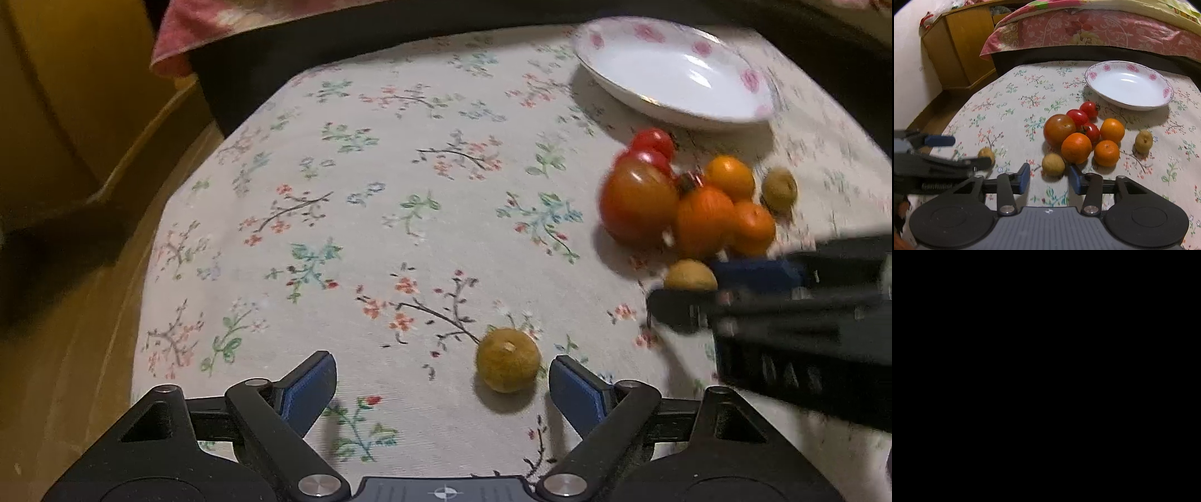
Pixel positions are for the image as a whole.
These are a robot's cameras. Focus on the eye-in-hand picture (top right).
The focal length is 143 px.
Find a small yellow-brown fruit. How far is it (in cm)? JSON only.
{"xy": [1053, 164], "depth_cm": 15.3}
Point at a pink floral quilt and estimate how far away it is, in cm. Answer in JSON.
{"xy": [1086, 30], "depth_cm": 30.1}
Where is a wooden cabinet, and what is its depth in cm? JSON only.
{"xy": [959, 46], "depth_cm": 57.0}
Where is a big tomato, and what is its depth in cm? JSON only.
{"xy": [1059, 128], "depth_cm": 16.5}
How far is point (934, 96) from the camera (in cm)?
86.7
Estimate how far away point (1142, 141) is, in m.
0.148
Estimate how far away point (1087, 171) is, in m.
0.160
